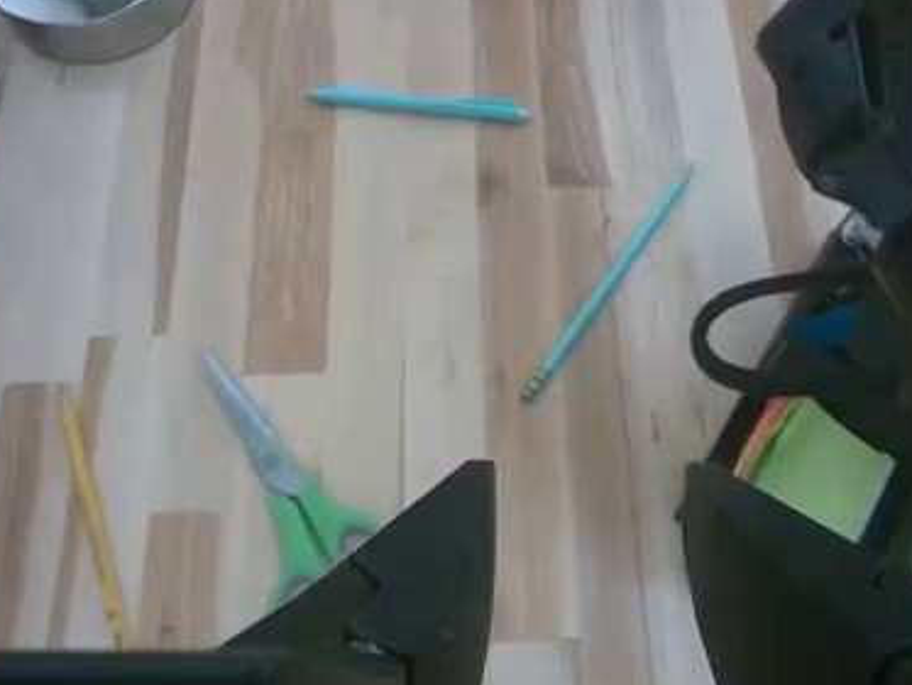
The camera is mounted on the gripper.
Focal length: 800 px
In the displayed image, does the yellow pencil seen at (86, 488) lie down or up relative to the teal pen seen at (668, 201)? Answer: down
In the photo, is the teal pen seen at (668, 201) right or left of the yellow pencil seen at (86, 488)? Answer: right
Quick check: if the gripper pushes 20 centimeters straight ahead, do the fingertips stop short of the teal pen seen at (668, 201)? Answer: yes
